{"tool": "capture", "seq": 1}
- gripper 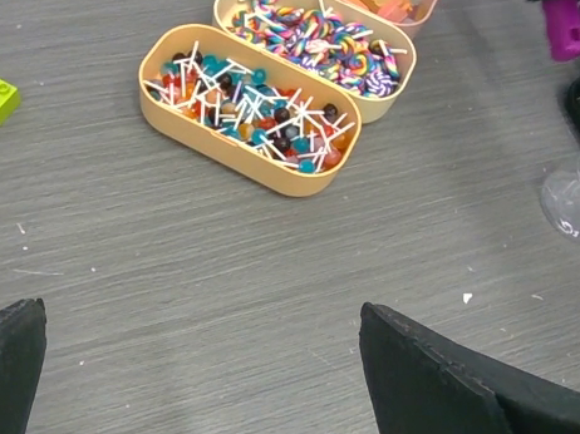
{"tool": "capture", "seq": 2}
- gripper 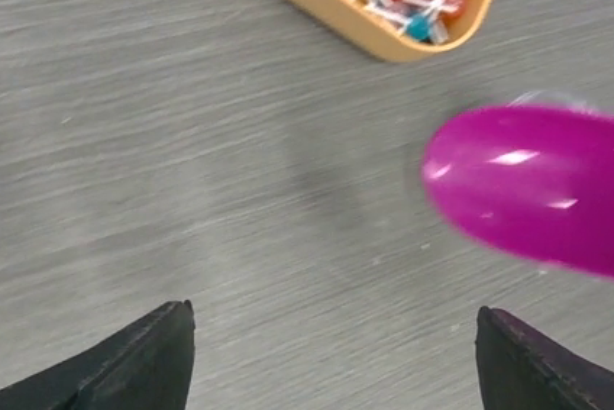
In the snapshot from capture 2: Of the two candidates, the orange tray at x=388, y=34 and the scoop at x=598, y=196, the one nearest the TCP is the scoop.
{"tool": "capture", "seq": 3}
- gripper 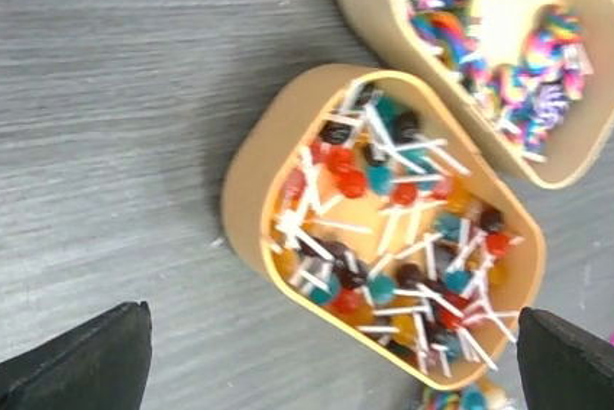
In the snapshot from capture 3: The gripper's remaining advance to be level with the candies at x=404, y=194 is 5 inches.
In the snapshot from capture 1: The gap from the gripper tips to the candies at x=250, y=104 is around 14 inches.
